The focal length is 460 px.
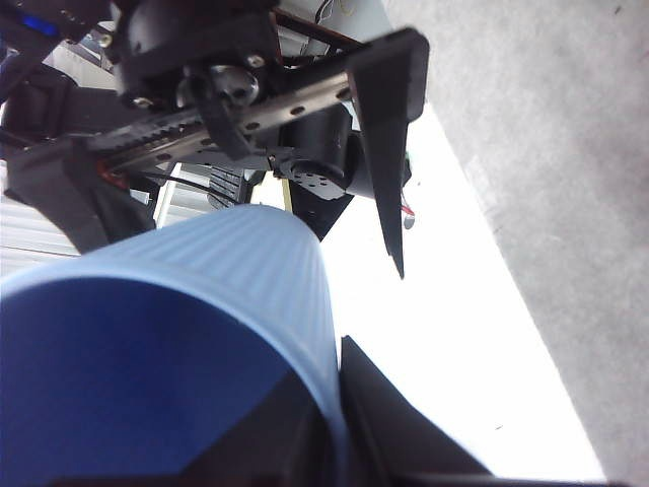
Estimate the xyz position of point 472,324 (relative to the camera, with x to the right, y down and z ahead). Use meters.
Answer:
(0.107, 0.063, 0.353)

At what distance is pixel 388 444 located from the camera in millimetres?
74

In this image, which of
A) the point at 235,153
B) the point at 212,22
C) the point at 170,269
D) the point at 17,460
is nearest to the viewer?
the point at 170,269

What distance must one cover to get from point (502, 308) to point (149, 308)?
0.25 metres

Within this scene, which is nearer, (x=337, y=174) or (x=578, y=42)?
(x=578, y=42)

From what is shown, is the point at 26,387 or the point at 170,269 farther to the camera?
the point at 26,387

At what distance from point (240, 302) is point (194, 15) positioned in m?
0.12

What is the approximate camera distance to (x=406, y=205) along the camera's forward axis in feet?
1.51

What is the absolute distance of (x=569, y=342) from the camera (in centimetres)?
28.0

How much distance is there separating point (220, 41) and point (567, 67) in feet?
0.84

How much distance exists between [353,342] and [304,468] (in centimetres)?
4.8

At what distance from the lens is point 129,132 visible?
18.5cm

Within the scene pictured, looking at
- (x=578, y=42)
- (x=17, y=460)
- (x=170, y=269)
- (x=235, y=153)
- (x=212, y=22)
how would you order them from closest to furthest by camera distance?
(x=170, y=269) → (x=17, y=460) → (x=212, y=22) → (x=235, y=153) → (x=578, y=42)

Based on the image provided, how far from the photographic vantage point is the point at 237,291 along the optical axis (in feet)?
0.27

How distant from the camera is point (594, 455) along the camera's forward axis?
25.6 centimetres

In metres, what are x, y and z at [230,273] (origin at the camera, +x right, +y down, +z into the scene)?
(-0.020, 0.006, 0.088)

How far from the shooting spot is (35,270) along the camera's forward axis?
0.279 feet

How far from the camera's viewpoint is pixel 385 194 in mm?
187

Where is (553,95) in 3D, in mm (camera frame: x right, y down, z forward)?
(152, -101, 319)

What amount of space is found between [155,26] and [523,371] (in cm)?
28.7

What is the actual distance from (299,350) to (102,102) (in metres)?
0.37

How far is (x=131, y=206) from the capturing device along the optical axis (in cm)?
20.2
